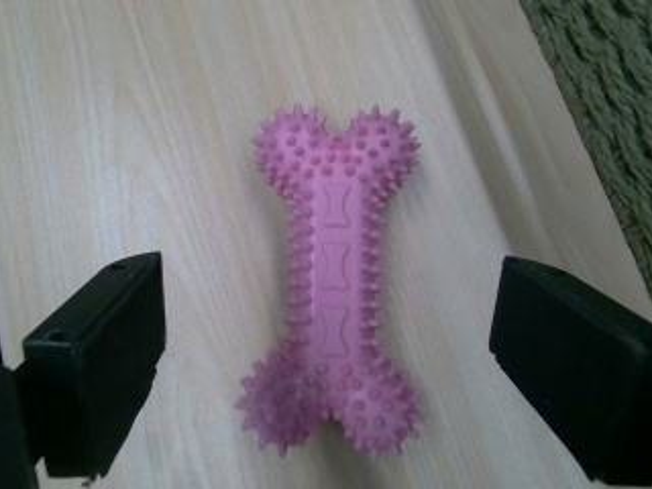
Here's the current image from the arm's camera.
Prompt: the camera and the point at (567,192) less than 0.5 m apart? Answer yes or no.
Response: Yes

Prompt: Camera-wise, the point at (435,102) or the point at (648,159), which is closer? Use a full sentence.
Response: When the point at (435,102) and the point at (648,159) are compared by distance to the camera, the closer is the point at (648,159).

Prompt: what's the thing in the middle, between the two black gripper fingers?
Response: it's a pink bone-shaped toy covered in little spikes.

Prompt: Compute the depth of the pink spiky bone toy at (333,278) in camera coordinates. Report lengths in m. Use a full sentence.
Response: The pink spiky bone toy at (333,278) sits 0.144 m from the camera.

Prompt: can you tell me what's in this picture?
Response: a pink spiky bone toy lies on a pale wood-look surface between two black gripper fingers, with some green textured fabric in the upper right corner.

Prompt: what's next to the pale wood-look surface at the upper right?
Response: a green, chunky textured fabric

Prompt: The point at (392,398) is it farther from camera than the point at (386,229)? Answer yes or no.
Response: No

